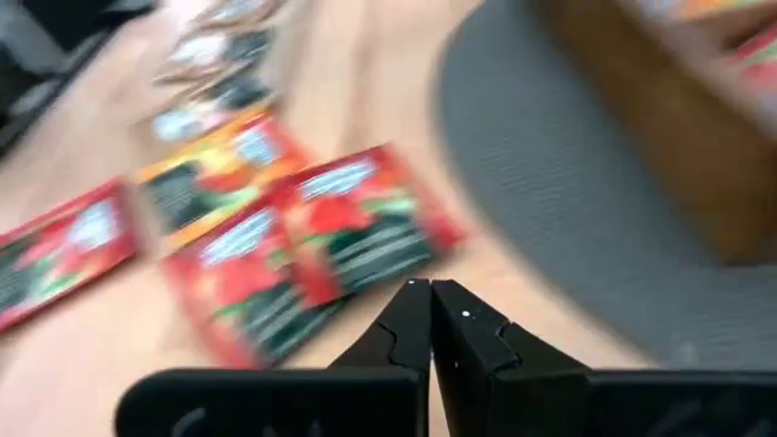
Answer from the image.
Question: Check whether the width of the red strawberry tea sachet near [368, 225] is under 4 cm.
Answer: No.

